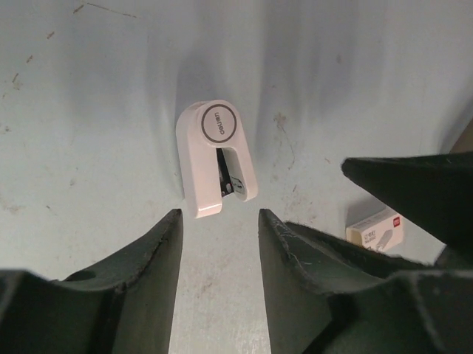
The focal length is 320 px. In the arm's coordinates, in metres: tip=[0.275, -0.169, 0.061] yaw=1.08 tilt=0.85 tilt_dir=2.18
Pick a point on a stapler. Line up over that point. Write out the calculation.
Stapler: at (215, 158)
Where the gripper would land: (194, 201)
Error right in the image ≈ 0.013 m
Error up in the image ≈ 0.024 m
Image right, in the arm's axes = (cos(yaw), sin(yaw)) = (cos(1.08), sin(1.08)) = (0.471, 0.882)
Image up, in the arm's axes = (-sin(yaw), cos(yaw)) = (-0.882, 0.471)
Move = error right × image right + error up × image up = 0.013 × (0.471, 0.882) + 0.024 × (-0.882, 0.471) = (-0.015, 0.023) m
New position = tip + move = (0.275, -0.169) + (-0.015, 0.023) = (0.260, -0.146) m
Distance to move = √((-0.015)² + 0.023²) = 0.027 m
Lined up before the move (within 0.02 m)? 0.027 ≥ 0.02, so no
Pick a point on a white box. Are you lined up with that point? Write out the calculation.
White box: at (376, 232)
Where the gripper would land: (194, 201)
Error right in the image ≈ 0.169 m
Error up in the image ≈ -0.047 m
Image right, in the arm's axes = (cos(yaw), sin(yaw)) = (cos(1.08), sin(1.08)) = (0.471, 0.882)
Image up, in the arm's axes = (-sin(yaw), cos(yaw)) = (-0.882, 0.471)
Move = error right × image right + error up × image up = 0.169 × (0.471, 0.882) + (-0.047) × (-0.882, 0.471) = (0.121, 0.127) m
New position = tip + move = (0.275, -0.169) + (0.121, 0.127) = (0.396, -0.042) m
Distance to move = √(0.121² + 0.127²) = 0.175 m
Lined up (within 0.02 m)? 0.175 ≥ 0.02, so no
